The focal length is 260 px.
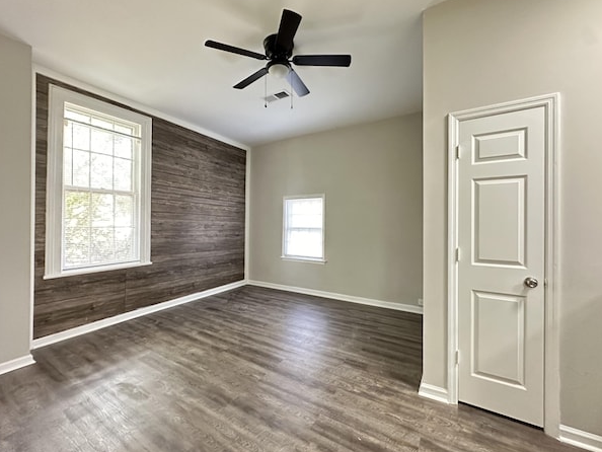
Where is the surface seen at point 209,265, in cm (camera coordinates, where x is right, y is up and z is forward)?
(-173, -73, 491)

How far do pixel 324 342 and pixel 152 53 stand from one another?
360cm

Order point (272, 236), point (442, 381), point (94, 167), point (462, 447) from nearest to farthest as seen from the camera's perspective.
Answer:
point (462, 447)
point (442, 381)
point (94, 167)
point (272, 236)

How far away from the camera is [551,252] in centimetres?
170

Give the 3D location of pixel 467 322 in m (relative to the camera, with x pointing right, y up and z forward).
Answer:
(1.23, -0.71, 1.96)

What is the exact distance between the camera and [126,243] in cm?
371

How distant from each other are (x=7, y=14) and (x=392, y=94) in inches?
154

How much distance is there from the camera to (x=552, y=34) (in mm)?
1702

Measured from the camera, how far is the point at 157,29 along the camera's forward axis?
90.4 inches

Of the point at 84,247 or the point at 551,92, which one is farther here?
the point at 84,247

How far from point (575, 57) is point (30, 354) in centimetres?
501

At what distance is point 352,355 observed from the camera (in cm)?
273

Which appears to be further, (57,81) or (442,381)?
(57,81)

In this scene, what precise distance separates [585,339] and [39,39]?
489cm

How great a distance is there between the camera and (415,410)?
1.92 meters

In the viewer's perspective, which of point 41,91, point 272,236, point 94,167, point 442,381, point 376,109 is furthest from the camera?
point 272,236

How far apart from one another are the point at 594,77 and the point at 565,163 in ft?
1.74

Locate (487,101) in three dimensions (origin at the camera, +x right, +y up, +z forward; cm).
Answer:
(133, 89, 187)

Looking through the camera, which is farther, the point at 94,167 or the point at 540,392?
the point at 94,167

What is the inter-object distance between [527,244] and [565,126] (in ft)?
2.55

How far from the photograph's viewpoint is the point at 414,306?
4.10m

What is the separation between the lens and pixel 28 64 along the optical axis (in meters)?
2.46

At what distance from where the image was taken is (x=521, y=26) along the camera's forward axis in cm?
178
